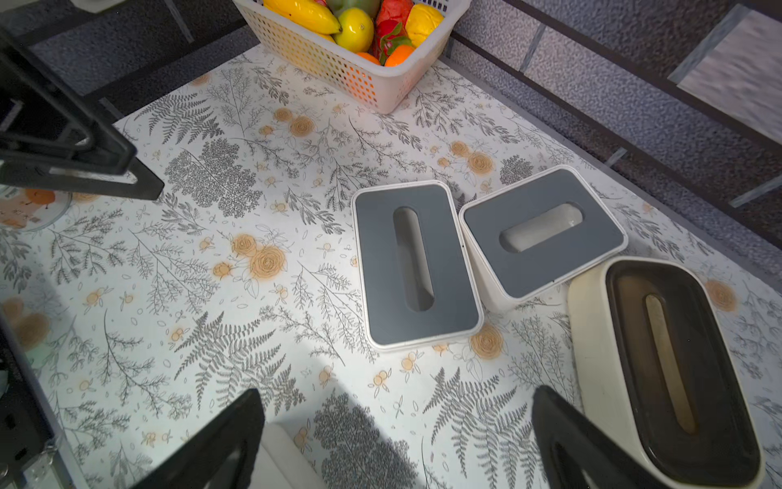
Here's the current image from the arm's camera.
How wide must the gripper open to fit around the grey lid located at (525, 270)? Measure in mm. About 120 millimetres.
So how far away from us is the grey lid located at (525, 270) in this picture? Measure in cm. About 31.0 centimetres.
